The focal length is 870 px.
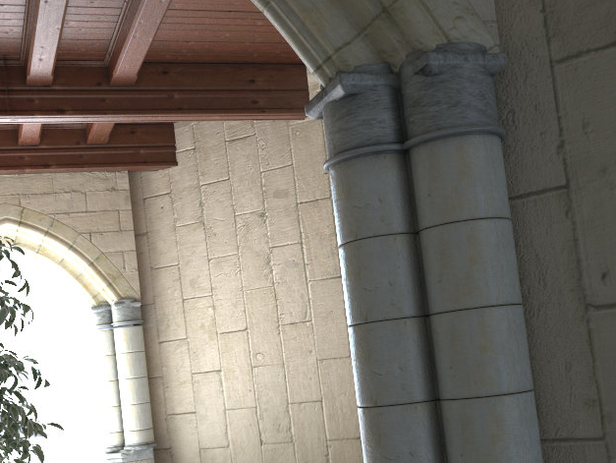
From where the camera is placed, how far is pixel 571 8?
2.42 metres

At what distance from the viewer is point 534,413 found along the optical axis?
2298 mm

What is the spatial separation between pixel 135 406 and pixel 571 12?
6.00 m

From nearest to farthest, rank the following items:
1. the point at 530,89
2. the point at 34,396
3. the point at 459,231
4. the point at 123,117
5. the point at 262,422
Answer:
the point at 459,231
the point at 530,89
the point at 123,117
the point at 262,422
the point at 34,396

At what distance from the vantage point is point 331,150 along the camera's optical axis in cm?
252

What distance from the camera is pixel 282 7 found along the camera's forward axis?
2.49 meters

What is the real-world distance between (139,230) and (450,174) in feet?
20.1

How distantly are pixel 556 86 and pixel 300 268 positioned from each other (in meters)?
5.09

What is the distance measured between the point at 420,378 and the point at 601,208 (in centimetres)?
65

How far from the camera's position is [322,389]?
23.7ft

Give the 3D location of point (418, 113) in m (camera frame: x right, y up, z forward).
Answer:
(0.30, 0.32, 2.41)

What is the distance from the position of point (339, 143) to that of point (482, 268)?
541 mm

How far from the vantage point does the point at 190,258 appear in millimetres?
7877

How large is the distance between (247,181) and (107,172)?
1299mm

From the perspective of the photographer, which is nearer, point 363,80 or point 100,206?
point 363,80

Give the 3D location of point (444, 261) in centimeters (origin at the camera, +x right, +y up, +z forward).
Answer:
(36, -8, 232)

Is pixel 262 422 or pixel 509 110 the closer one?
pixel 509 110

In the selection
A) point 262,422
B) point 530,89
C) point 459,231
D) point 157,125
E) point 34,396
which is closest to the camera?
point 459,231

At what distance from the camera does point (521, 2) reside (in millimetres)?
2516

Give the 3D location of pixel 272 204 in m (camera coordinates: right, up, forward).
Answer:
(-0.31, 0.23, 7.59)

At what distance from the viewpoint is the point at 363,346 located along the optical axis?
240 centimetres

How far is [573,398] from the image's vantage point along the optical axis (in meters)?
2.34

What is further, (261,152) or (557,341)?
(261,152)
